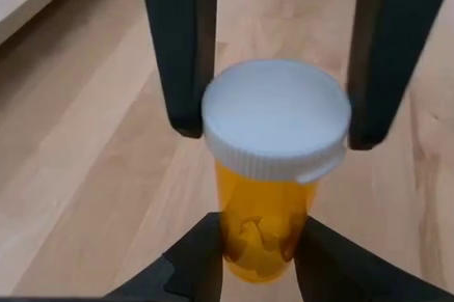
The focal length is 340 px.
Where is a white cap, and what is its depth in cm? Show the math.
Location: (276, 109)
Edge pixels: (202, 114), (348, 125)
Apparent size = sqrt((348 - 202)^2 + (125 - 114)^2) = 146 px
Physical size ≈ 2.4 cm
Distance = focal length * physical size / apparent size = 340 * 2.4 / 146 = 5.6 cm
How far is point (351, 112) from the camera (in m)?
0.058
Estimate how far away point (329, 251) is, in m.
0.076
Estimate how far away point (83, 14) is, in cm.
32.9
